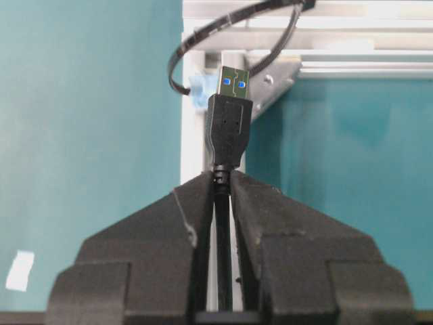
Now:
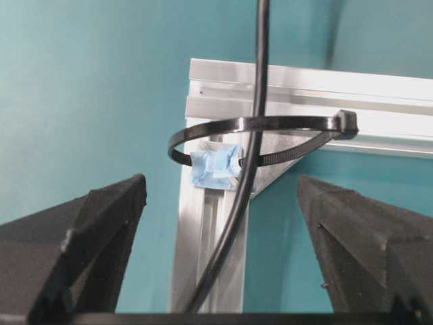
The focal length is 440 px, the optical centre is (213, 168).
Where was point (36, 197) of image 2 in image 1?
[54, 140]
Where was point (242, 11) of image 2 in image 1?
out of view
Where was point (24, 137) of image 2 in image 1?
[39, 89]
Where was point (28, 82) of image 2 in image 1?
[39, 41]
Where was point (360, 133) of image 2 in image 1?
[339, 52]
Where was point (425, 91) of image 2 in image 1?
[396, 11]
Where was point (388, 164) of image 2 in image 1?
[371, 86]
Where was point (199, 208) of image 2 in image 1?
[200, 128]
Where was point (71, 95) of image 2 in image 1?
[78, 49]
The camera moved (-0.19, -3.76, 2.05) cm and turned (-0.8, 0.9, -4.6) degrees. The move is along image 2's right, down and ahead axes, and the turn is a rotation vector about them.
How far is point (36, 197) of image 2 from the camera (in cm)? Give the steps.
Same point in image 1: (54, 140)
Lens distortion: small
With the camera's turn undone = (54, 140) rotated by (0.8, -0.9, 4.6) degrees = (49, 121)
Shift in y = 121 − 197 = -76 px
Pixels from centre = 121 − 168 = -47 px
Depth = (focal length × move down − pixels from centre × move ahead) ÷ shift = (440 × (-3.76) − (-47) × 2.05) ÷ (-76) = (-1654.4 − (-96.35)) ÷ (-76) = -1558.05 ÷ (-76) = 20.5 cm
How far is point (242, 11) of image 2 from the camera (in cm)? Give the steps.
Same point in image 1: out of view, so can't triangulate
Depth ≈ 22.8 cm
